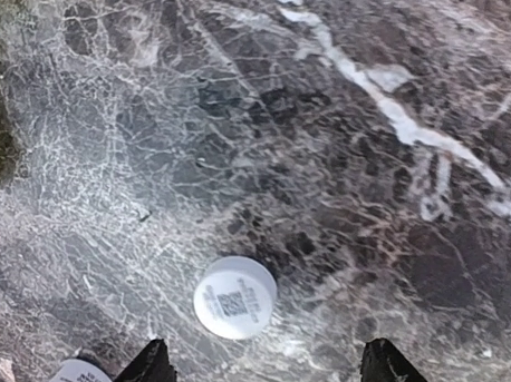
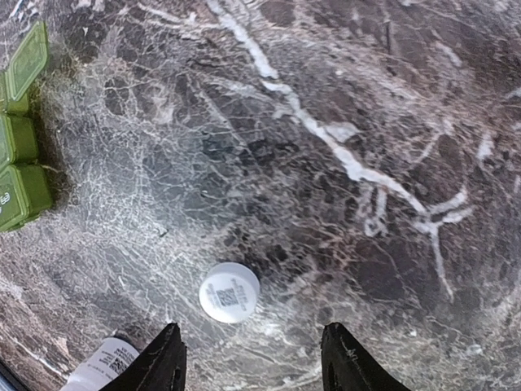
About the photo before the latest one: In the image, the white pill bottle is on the left.
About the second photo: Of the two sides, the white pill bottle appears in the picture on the left.
